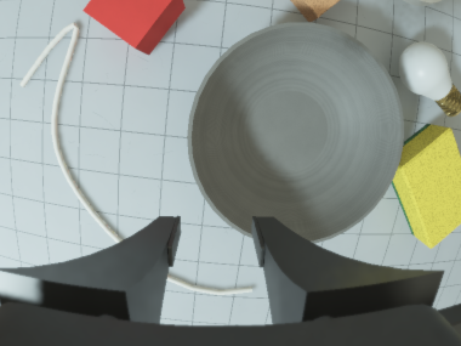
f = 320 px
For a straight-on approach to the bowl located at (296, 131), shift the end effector 2.7 inches to the right and 0.6 inches up.
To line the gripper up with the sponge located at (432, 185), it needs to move 7.7 inches to the right.
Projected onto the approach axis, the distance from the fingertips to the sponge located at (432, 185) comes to 4.8 inches.
